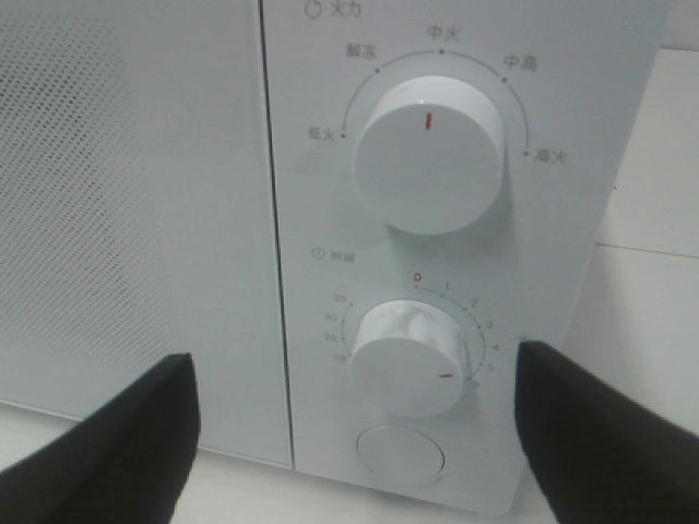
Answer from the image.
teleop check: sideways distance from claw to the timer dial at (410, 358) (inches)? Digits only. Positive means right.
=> 0.7
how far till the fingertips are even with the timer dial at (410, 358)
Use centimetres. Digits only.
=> 4.0
